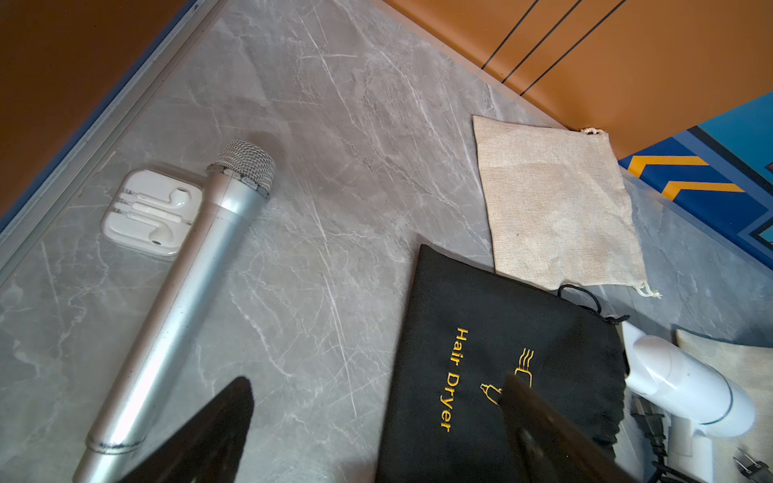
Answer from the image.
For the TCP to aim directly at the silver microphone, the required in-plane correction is 103 millimeters left and 35 millimeters up.
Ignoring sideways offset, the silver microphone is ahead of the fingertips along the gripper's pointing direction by 139 millimeters.
